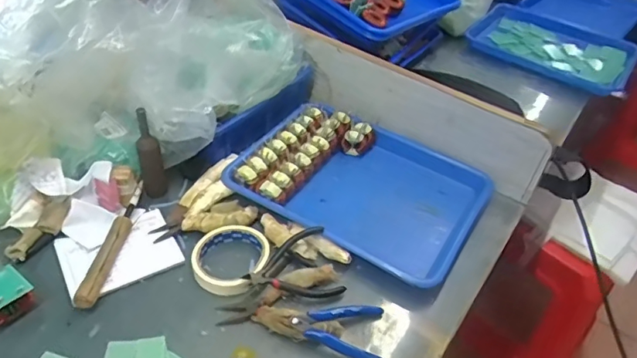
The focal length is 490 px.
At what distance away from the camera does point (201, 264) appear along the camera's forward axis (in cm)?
61.3

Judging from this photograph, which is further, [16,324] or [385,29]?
[385,29]

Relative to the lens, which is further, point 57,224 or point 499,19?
point 499,19

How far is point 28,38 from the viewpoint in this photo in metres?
0.69

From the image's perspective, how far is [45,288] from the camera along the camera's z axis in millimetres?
564

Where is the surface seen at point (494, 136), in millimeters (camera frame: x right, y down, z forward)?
(254, -62, 711)

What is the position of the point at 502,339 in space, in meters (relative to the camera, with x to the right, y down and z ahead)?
(0.498, 0.437, 1.338)

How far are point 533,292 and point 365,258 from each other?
78.8cm

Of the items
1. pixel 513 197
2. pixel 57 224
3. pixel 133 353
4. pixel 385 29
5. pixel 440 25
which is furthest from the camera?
pixel 440 25

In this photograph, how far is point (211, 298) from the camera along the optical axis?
1.893 ft

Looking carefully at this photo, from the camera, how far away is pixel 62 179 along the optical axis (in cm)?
64.1

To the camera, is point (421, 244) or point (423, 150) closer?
point (421, 244)

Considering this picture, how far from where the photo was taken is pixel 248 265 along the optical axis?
1.996 feet

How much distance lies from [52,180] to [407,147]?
505mm

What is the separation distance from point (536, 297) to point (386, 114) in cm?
71.7

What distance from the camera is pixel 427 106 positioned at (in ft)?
2.46

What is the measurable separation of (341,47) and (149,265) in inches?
17.40

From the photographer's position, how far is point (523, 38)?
1.12 metres

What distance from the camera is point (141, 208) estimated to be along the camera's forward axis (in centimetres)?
66.9

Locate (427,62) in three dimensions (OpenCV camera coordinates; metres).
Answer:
(0.228, -0.244, 1.035)

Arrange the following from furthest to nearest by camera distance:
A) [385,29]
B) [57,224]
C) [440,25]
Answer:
[440,25]
[385,29]
[57,224]

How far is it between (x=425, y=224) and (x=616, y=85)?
635 mm

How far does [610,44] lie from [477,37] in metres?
0.36
